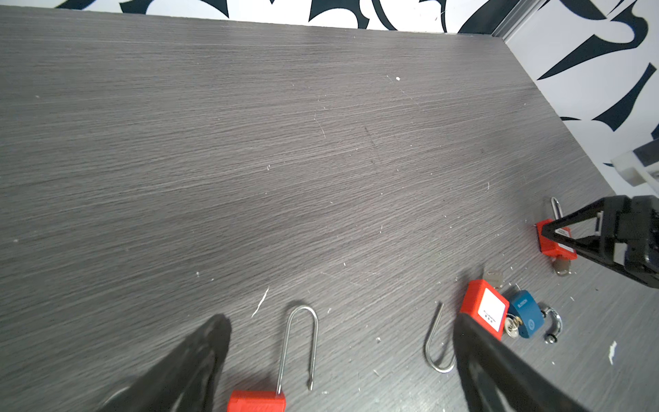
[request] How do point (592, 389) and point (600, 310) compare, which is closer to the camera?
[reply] point (592, 389)
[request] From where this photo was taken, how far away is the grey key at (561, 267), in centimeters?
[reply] 32.1 cm
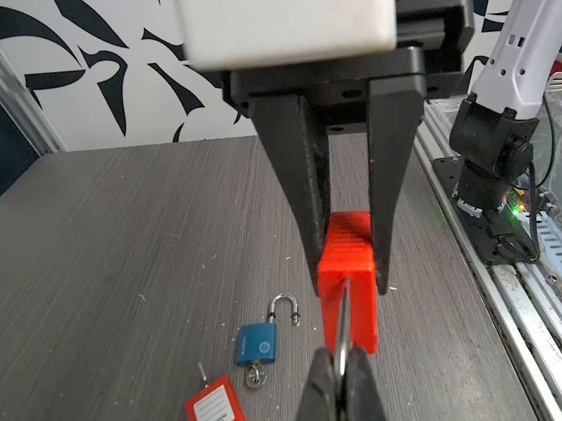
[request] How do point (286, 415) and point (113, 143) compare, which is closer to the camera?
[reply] point (286, 415)
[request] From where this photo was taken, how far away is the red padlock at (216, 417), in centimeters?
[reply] 29.2 cm
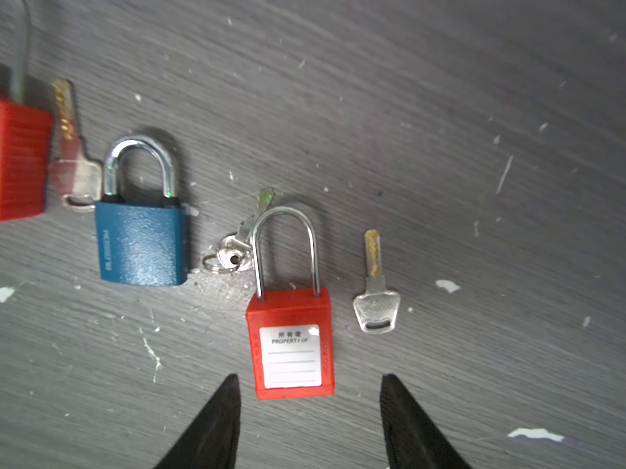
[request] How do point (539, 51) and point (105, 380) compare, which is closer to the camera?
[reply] point (539, 51)
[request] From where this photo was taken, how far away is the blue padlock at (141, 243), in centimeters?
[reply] 11.5 cm
